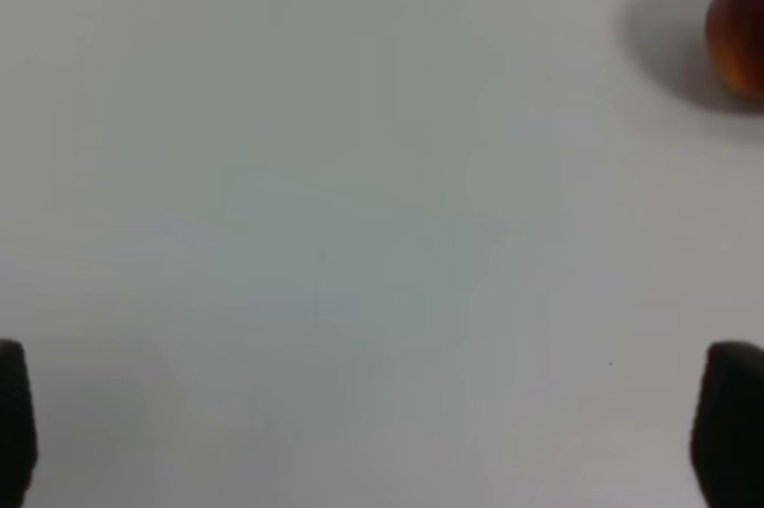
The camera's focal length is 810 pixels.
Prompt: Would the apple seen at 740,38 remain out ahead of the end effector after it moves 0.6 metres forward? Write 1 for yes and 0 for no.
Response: 0

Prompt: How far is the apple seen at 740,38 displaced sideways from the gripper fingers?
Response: right 0.188 metres

